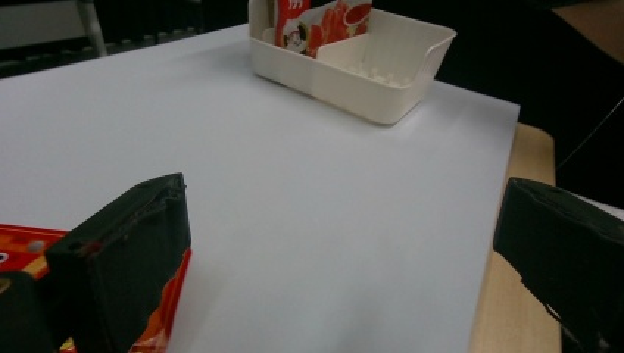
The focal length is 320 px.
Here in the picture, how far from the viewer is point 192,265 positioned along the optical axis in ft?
0.645

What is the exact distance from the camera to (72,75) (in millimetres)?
372

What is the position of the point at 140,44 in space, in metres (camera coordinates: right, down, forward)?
(-1.166, -0.898, 2.154)

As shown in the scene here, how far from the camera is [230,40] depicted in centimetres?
53.8

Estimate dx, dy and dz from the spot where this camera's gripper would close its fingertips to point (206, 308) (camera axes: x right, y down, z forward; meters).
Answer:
(-0.068, 0.066, 0.064)

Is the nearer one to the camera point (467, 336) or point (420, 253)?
point (467, 336)

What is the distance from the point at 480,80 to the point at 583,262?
1.938 feet

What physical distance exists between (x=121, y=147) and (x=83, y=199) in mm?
67

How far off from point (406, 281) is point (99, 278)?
0.188 metres

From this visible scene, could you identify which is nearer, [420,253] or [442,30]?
[420,253]

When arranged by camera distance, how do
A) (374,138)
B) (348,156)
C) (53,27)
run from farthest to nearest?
(53,27), (374,138), (348,156)

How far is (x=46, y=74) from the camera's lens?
36.6 centimetres

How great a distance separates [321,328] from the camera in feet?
0.578

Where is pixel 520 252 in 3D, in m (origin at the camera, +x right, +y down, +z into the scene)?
(0.052, 0.019, 0.079)

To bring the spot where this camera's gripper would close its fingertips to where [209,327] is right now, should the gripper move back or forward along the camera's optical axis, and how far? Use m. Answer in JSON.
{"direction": "forward", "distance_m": 0.055}

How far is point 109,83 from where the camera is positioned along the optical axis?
368 millimetres

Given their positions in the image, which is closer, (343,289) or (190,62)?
(343,289)

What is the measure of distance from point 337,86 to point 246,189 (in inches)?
6.85

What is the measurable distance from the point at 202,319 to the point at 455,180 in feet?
0.812

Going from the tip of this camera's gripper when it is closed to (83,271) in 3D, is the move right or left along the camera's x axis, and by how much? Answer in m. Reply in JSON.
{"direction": "left", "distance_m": 0.049}

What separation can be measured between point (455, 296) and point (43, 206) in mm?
282

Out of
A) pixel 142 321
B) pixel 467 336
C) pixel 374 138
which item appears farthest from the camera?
pixel 374 138

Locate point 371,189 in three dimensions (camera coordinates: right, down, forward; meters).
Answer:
(0.051, 0.010, 0.277)

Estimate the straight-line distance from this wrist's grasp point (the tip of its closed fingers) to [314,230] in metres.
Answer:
0.123

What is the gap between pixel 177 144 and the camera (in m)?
0.291

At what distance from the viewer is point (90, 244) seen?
5.6 cm

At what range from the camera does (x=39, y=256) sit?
0.577ft
